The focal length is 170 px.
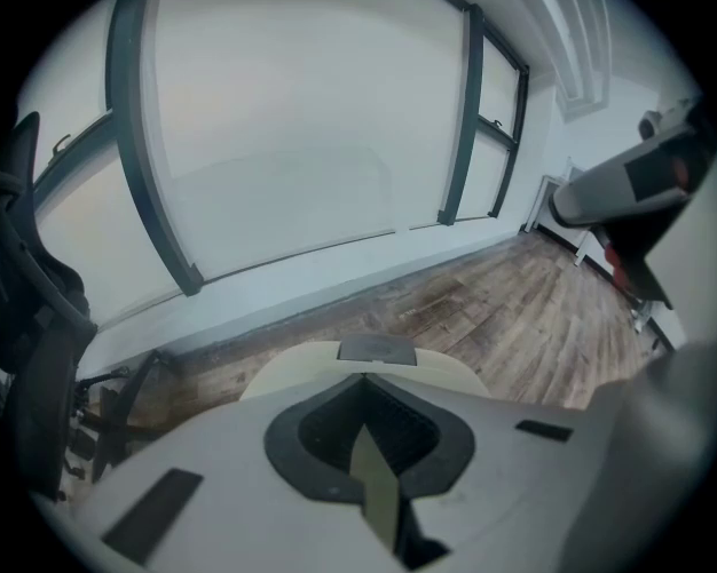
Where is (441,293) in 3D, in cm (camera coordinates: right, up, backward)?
(39.2, -3.3, -76.8)

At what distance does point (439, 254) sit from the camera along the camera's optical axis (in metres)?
0.91

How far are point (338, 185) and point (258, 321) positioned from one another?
0.69 m

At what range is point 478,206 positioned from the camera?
4.413 feet

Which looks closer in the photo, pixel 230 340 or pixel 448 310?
pixel 230 340

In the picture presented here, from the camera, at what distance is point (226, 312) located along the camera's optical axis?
1.847 ft

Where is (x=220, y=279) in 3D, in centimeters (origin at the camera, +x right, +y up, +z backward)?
(-65.9, 3.2, -69.8)

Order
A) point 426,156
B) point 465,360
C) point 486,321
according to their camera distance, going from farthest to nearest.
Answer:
1. point 426,156
2. point 486,321
3. point 465,360

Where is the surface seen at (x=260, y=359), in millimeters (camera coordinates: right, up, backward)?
(-335, -251, -520)

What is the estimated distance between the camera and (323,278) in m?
0.72

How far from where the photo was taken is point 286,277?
71.9 cm

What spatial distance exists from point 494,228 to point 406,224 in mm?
939

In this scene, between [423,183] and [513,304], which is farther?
[423,183]

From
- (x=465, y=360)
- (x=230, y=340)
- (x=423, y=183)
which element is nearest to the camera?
(x=465, y=360)

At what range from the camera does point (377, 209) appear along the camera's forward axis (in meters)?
0.92

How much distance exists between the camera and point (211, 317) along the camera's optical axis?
54.1cm

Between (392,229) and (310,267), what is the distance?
585mm

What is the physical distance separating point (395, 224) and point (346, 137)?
0.58 meters

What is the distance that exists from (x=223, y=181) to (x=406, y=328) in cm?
91.3

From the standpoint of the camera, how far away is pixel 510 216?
136.9cm

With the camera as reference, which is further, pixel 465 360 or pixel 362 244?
pixel 362 244

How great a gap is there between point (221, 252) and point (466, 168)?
60.19 inches

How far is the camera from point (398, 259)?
836mm
